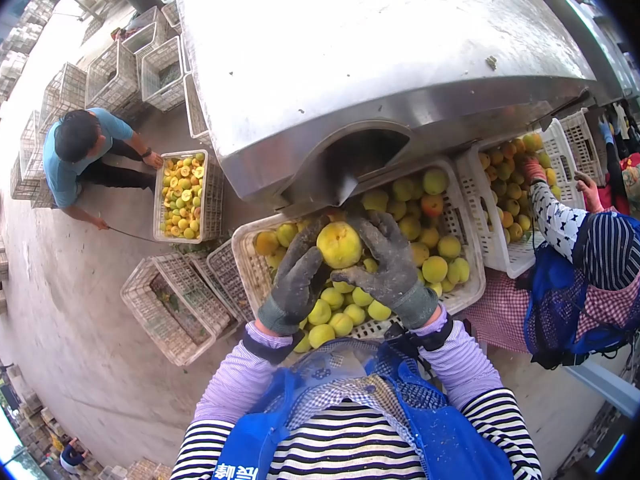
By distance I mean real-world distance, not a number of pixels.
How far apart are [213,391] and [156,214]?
4.341ft

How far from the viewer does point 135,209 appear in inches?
56.60

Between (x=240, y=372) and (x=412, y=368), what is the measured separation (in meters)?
0.34

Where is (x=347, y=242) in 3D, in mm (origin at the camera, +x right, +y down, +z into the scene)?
(33, 3, 291)

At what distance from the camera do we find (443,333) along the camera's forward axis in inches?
11.67

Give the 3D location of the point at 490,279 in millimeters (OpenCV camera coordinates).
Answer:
(554, 125, 644)

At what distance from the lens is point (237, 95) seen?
0.598 feet

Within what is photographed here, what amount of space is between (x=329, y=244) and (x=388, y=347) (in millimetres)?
240

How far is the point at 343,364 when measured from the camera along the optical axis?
36.6 cm

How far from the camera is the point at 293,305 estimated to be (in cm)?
30.2

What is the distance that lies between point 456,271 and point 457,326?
0.830 ft

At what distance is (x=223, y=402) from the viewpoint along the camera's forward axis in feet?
0.95

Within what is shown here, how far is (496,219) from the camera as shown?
0.48 meters

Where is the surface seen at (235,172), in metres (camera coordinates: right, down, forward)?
(-0.073, -0.060, 0.200)

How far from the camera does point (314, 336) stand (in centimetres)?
52.8

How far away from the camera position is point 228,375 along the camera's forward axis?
30.5 centimetres

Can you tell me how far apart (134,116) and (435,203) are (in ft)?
7.29
